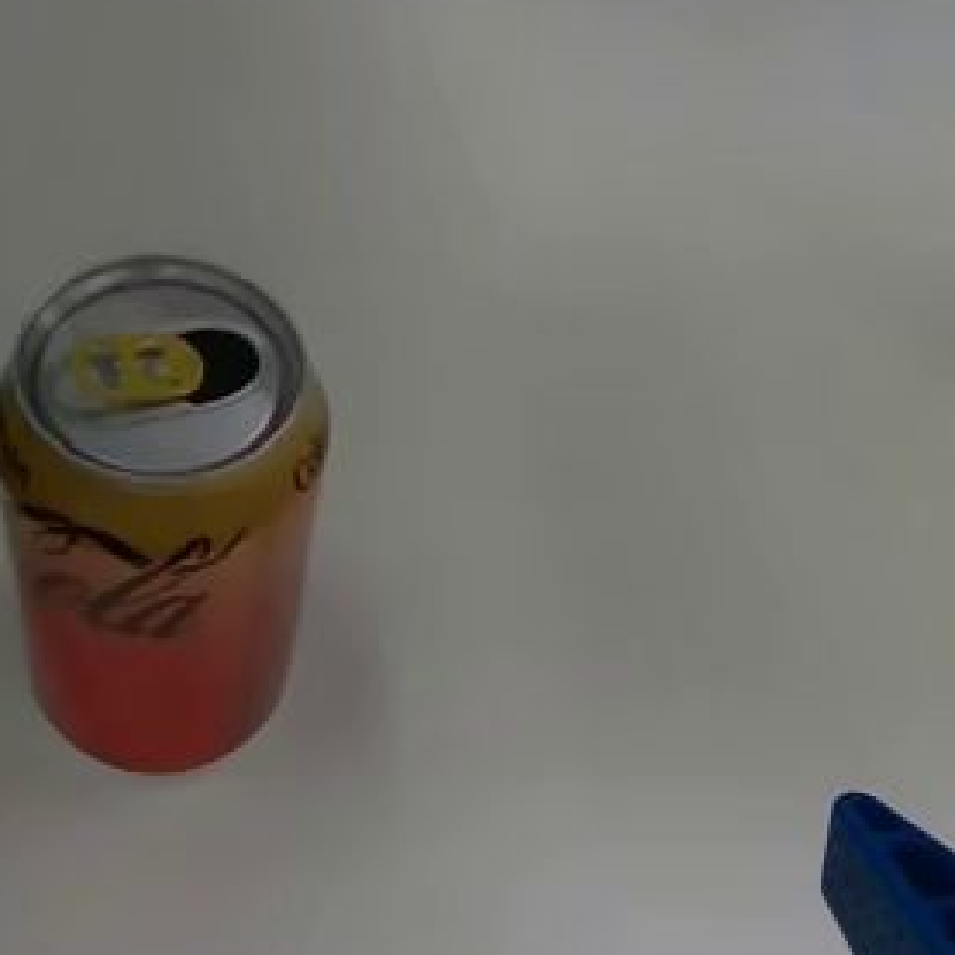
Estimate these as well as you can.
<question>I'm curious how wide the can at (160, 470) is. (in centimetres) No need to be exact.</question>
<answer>roughly 6 cm</answer>
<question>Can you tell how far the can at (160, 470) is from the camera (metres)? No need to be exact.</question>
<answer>roughly 0.24 m</answer>
